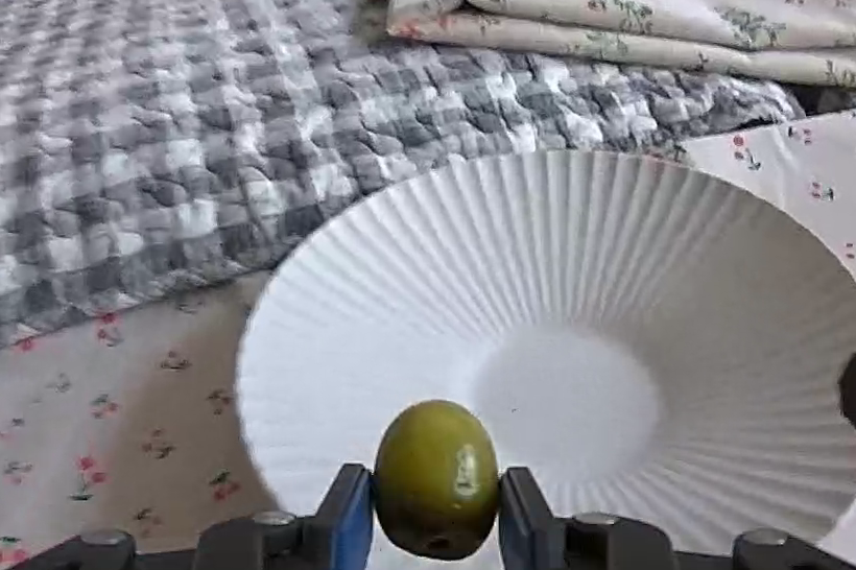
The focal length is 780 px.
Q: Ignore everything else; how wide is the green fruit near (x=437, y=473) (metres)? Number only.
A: 0.023
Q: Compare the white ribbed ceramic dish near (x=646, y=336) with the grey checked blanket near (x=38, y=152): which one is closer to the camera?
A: white ribbed ceramic dish
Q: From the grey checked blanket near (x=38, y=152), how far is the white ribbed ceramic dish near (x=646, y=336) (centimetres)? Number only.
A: 28.9
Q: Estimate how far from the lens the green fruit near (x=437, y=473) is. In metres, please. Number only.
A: 0.142
